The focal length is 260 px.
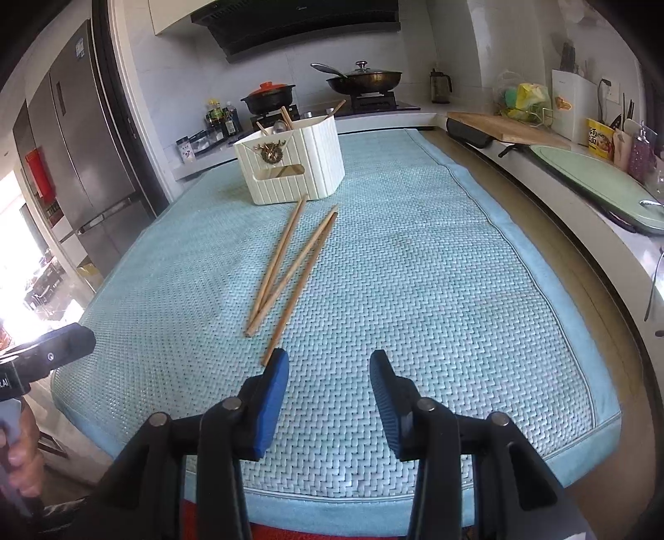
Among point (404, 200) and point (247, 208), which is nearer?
point (404, 200)

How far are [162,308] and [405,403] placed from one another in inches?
12.88

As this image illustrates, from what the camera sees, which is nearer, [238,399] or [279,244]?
[238,399]

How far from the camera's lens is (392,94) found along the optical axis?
0.806 m

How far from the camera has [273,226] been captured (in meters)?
0.361

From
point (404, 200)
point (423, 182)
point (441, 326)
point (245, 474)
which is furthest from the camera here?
point (423, 182)

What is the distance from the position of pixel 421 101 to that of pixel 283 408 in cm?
143.0

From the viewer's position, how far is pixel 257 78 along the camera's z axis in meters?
1.005

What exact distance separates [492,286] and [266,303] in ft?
0.742

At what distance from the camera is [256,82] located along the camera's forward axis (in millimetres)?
1019

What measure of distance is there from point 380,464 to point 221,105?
5.352 feet

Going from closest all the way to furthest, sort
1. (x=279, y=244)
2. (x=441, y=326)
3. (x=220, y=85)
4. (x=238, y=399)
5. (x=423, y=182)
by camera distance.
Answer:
(x=238, y=399) < (x=441, y=326) < (x=279, y=244) < (x=423, y=182) < (x=220, y=85)

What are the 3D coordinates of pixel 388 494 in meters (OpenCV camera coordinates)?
(0.037, 0.128, 0.116)

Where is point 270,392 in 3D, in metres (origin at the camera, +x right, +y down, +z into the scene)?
(-0.021, 0.038, 0.085)

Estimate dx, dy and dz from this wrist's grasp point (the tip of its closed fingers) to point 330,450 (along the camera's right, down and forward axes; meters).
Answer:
(0.001, 0.072, 0.015)

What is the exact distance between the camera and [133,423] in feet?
0.557

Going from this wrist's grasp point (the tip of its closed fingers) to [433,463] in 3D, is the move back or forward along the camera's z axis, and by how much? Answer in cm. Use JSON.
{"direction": "back", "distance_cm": 7.9}

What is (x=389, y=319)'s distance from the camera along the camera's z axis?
0.214 m

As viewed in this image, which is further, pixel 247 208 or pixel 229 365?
pixel 247 208

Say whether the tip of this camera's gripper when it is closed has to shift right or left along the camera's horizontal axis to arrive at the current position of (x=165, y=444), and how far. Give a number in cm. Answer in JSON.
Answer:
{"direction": "left", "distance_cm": 4.8}

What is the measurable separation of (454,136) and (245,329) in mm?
707

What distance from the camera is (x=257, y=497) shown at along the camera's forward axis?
12.5 centimetres

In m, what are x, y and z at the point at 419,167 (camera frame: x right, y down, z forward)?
(0.171, -0.225, 0.423)

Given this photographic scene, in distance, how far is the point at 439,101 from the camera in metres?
0.936

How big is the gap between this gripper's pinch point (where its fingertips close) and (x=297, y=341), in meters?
0.092

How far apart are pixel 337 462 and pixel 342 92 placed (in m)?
1.168

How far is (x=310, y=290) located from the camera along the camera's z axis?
0.853 feet
